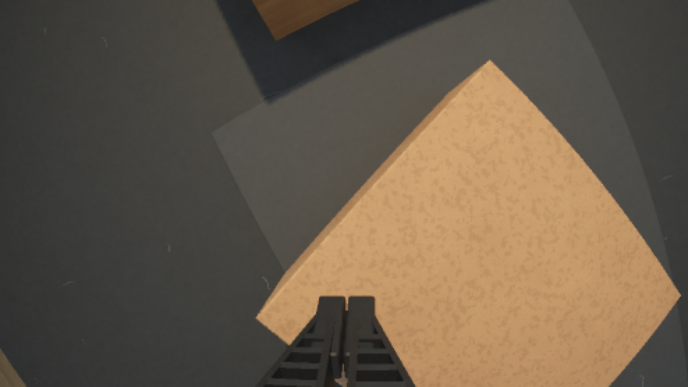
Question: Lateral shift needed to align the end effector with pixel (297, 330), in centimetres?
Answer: left 2.0

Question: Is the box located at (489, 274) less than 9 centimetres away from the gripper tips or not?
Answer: Yes.

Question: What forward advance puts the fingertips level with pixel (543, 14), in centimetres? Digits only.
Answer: 13.3

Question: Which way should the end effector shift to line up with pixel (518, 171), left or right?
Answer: right

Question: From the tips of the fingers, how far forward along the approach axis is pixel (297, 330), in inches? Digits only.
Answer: 0.4

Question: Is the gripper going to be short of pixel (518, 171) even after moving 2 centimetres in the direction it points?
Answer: Yes.

